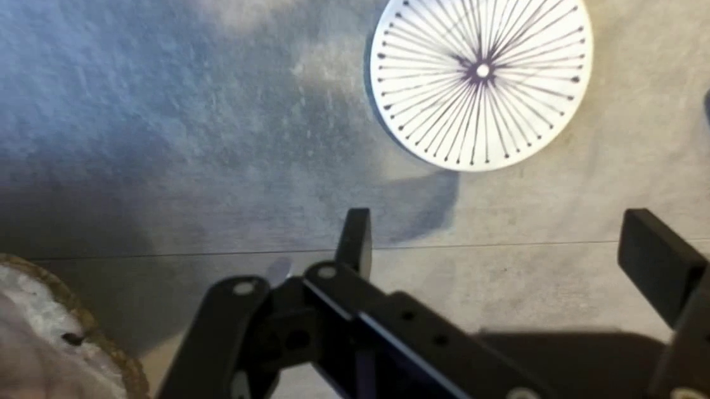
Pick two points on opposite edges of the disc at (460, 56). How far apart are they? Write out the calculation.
True size ~ 10.4 cm
Opposite edges: (369, 52), (591, 63)
Apparent size = sqrt((591 - 369)**2 + (63 - 52)**2) = 222 px
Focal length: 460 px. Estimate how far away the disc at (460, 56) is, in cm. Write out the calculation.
Distance = focal length * true size / apparent size = 460 * 10.4 / 222 = 21.5 cm
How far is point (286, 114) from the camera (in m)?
0.23
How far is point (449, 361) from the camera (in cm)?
7.9
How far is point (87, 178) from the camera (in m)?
0.24
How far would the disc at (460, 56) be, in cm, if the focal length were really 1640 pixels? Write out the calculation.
Distance = focal length * true size / apparent size = 1640 * 10.4 / 222 = 76.8 cm
